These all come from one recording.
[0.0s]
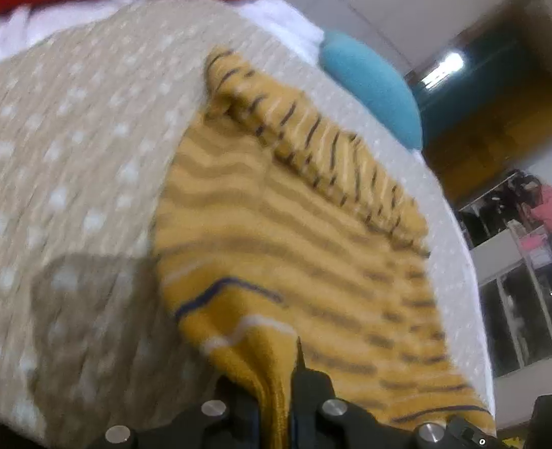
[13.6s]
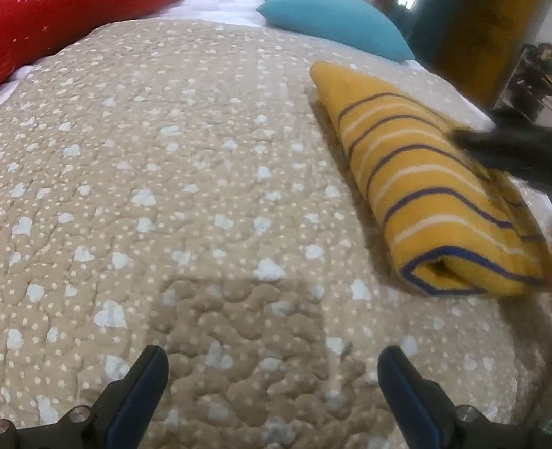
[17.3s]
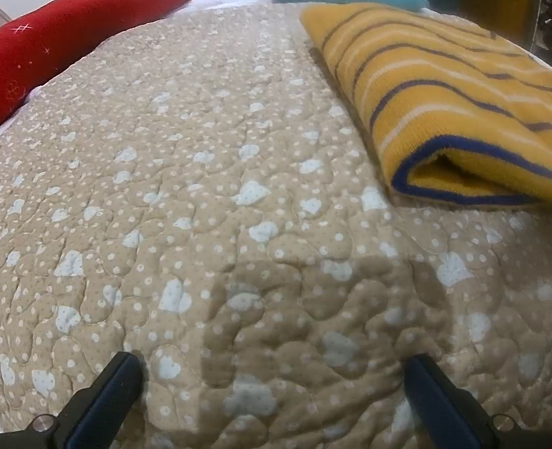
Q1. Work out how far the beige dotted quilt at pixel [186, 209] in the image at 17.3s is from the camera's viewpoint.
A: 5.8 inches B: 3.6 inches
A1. A

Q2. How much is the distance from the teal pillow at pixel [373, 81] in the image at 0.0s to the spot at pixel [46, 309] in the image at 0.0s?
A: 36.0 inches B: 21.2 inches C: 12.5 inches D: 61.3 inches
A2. A

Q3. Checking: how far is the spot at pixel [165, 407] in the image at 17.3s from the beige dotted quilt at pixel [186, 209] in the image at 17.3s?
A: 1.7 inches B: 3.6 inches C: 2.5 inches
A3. B

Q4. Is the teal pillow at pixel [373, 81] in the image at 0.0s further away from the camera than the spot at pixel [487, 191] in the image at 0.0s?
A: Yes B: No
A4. B

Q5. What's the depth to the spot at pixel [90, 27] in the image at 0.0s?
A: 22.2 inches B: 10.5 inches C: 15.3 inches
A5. B

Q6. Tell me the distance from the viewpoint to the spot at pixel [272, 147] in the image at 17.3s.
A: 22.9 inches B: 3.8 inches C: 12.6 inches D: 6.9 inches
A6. D

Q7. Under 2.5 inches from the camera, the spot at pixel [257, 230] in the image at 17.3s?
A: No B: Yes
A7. A

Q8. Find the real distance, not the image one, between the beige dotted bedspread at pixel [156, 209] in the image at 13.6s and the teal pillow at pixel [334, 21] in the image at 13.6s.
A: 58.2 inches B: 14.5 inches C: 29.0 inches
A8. C

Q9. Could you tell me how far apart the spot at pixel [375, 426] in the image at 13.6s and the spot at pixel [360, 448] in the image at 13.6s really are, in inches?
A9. 0.6 inches

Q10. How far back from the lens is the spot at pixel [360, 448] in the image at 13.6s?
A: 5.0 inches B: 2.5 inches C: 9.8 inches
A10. A

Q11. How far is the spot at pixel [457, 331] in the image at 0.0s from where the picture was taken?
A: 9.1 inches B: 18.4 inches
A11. B

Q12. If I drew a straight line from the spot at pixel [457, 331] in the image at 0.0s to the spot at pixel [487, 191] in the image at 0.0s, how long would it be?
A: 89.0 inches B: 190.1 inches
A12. A

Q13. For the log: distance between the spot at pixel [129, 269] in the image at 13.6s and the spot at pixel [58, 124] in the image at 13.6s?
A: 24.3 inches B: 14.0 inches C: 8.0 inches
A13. C

